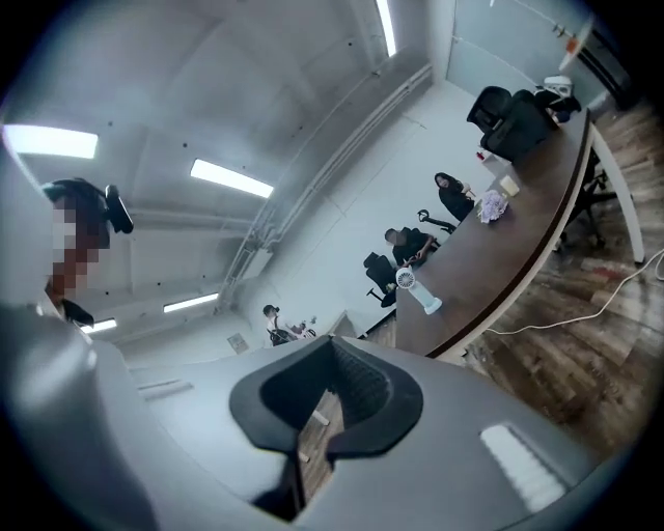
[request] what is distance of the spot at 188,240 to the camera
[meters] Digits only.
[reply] 2.29
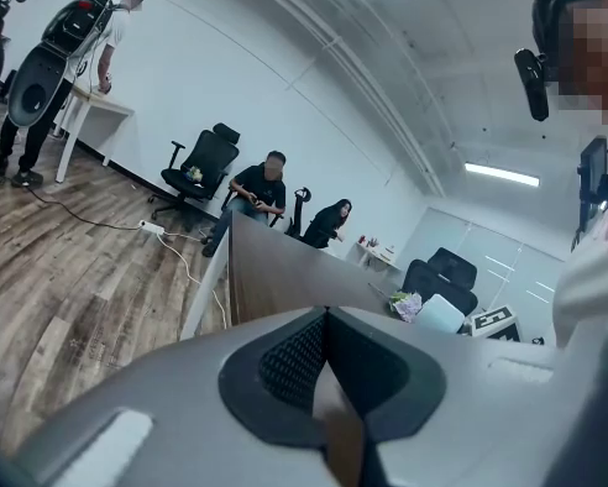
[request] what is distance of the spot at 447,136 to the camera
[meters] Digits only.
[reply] 2.71
